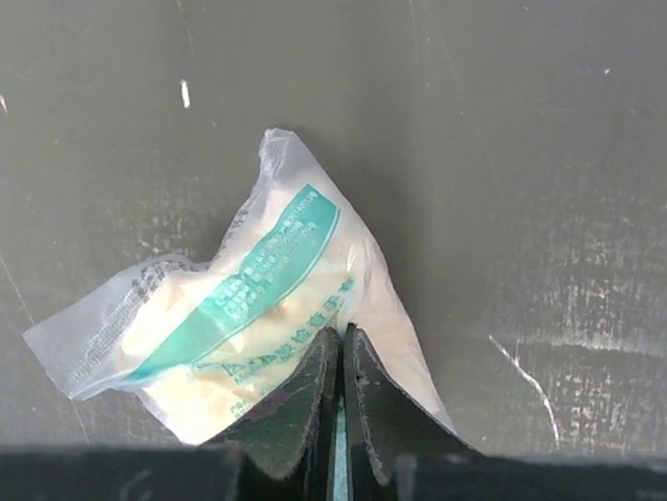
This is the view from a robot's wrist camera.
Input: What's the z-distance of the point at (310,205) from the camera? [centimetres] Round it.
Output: Somewhere near 15 centimetres.
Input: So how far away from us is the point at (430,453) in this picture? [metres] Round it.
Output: About 0.07 metres from the camera.
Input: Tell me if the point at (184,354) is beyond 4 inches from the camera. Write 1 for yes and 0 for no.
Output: 1
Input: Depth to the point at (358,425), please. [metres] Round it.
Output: Close to 0.09 metres.
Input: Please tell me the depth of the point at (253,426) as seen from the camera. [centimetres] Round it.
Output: The depth is 8 centimetres.
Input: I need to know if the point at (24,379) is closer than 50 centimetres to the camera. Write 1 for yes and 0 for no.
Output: 1
